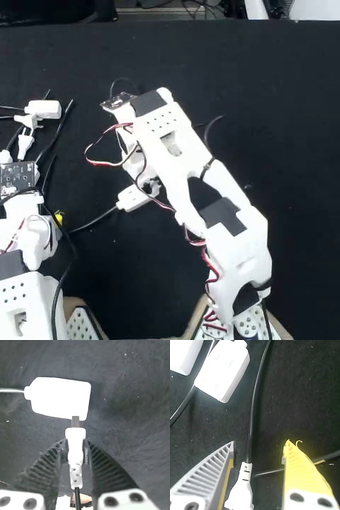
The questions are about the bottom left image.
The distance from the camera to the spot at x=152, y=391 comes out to 5.6 in.
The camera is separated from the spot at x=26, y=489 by 3.2 in.
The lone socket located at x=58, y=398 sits 5.2 in from the camera.
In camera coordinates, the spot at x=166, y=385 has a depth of 5.4 in.
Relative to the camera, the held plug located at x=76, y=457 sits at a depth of 4.8 in.
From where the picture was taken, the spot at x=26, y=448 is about 7.9 in away.
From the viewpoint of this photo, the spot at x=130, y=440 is 7.1 in away.
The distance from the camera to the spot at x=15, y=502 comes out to 2.8 in.
